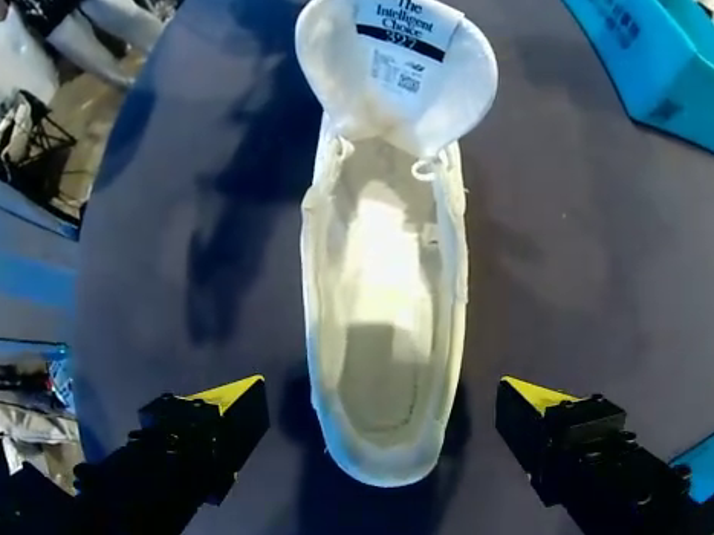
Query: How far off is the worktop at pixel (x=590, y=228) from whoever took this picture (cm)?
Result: 23.0 cm
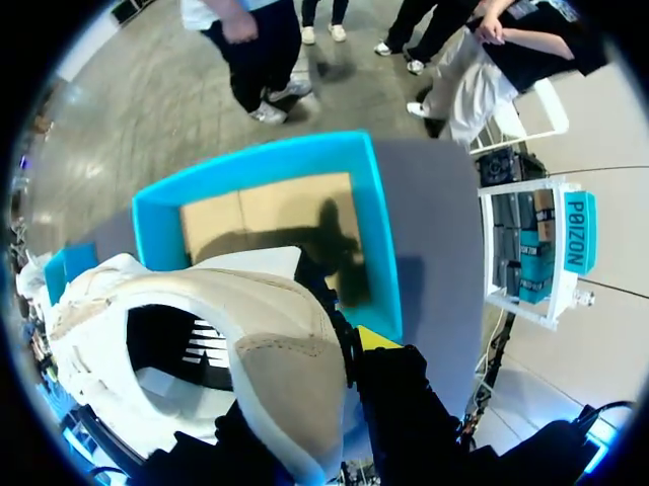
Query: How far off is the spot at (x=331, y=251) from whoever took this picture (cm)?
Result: 39.9 cm
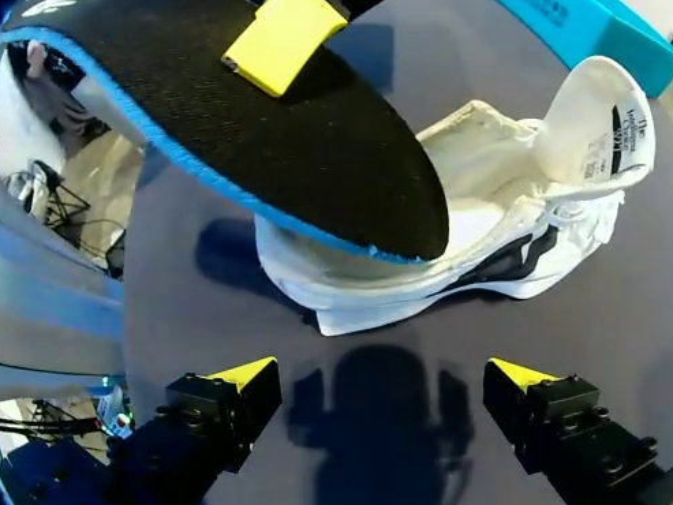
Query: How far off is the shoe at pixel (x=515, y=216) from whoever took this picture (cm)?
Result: 10.0 cm
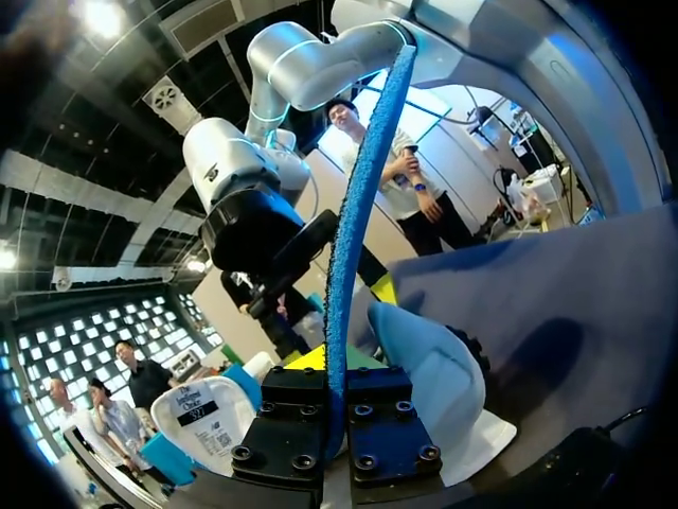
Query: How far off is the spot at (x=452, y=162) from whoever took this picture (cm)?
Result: 206.3 cm
